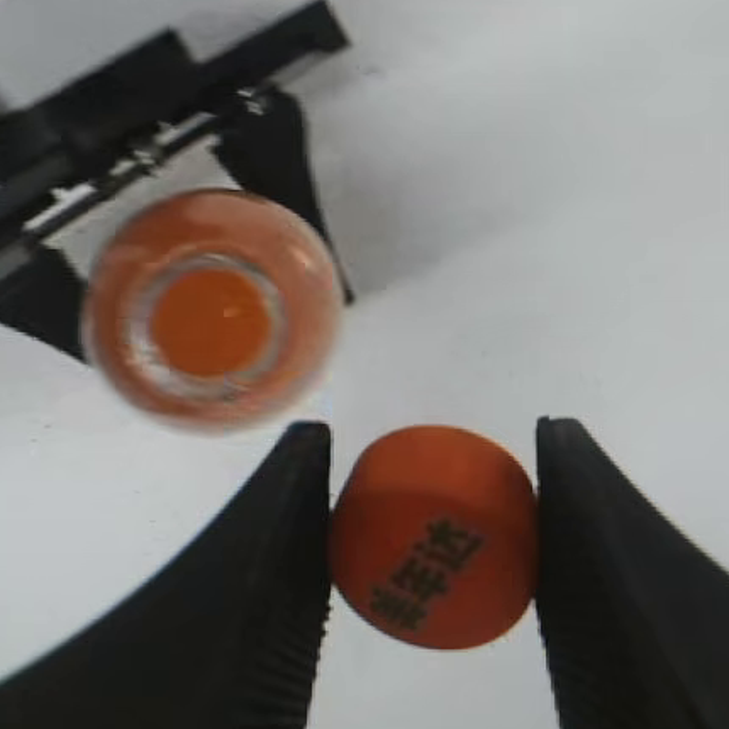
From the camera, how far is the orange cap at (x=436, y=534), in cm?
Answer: Maybe 10.5cm.
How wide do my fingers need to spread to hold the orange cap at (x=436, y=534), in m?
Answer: 0.027m wide.
